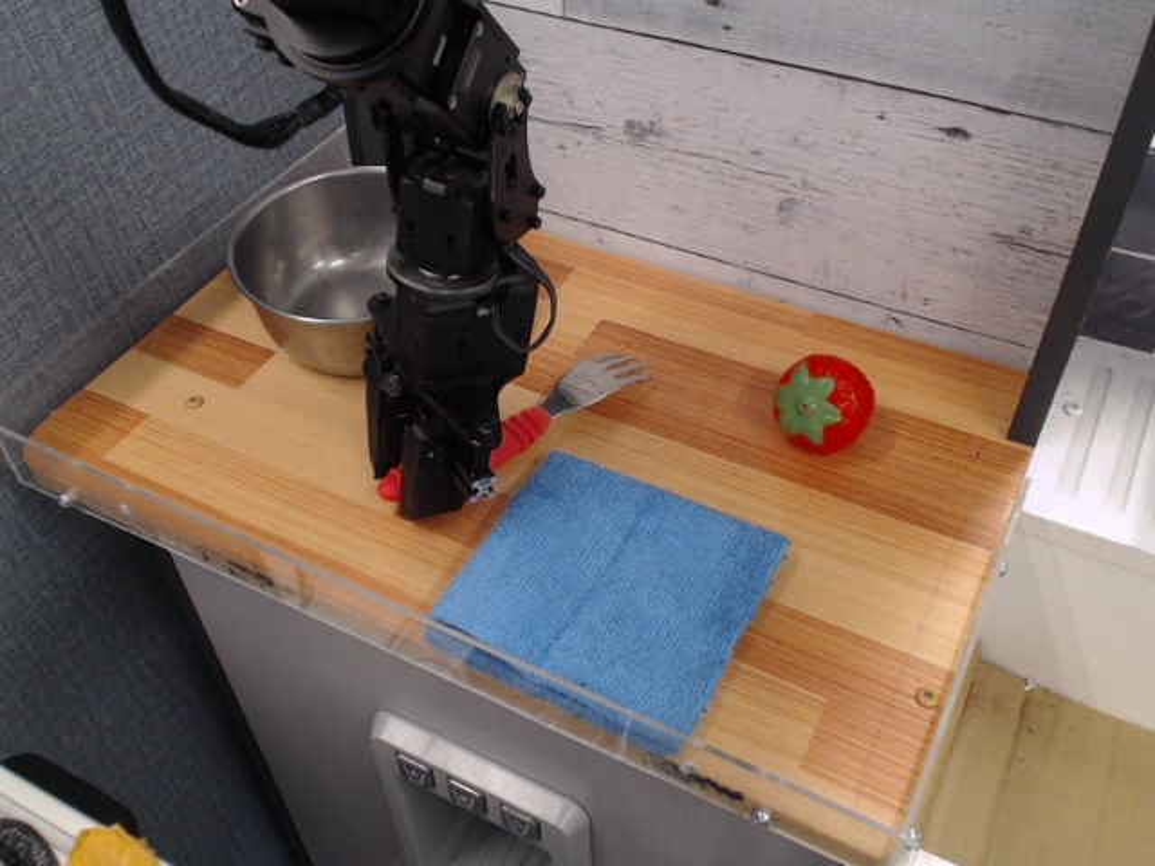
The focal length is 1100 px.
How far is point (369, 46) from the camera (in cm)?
27.2
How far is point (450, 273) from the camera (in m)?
0.384
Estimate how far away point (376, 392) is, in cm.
43.9
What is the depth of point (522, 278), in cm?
40.1
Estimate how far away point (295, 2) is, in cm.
26.0
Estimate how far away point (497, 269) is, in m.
0.401
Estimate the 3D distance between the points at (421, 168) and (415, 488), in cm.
12.2
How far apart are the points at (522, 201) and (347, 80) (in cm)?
11.3
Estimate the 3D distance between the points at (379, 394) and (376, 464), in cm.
3.7
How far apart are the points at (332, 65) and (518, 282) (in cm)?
13.4
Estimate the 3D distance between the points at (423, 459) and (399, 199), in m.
0.097
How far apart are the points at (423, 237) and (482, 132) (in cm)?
5.3
